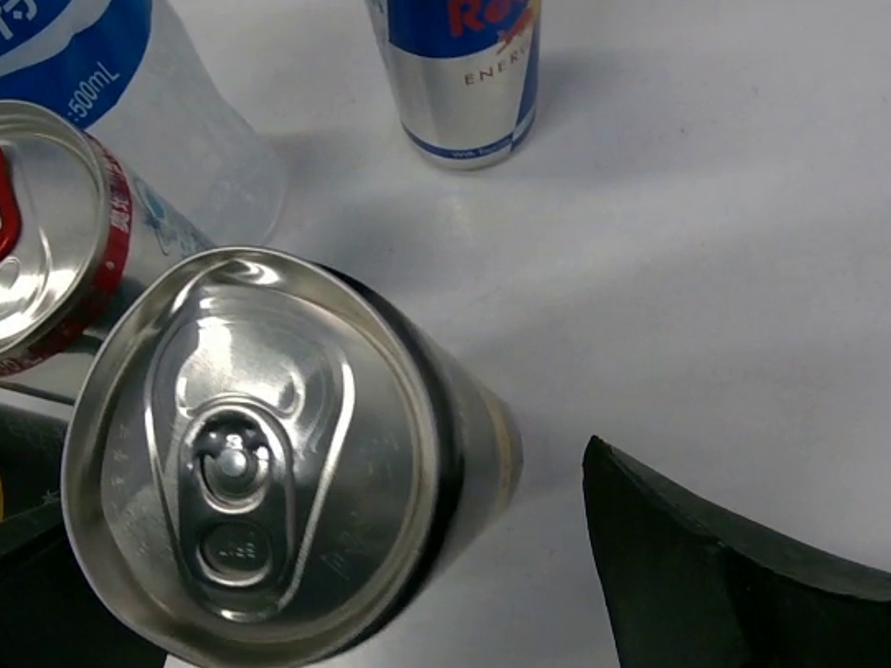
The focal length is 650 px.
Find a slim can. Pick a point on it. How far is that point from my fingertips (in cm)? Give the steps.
Where the fingertips would meet: at (394, 460), depth ≈ 14.9 cm
Slim can: at (457, 45), depth ≈ 18.0 cm
Forward = object depth - fingertip depth = 18.0 - 14.9 = 3.1 cm
Right of the fingertips ≈ 1.6 cm
Down from the fingertips ≈ -11.2 cm
Total distance = sqrt(forward^2 + right^2 + down^2) = sqrt(3.1^2 + 1.6^2 + (-11.2)^2) = 11.7 cm
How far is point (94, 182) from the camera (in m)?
0.117
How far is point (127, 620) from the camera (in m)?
0.083
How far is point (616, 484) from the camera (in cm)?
12.5
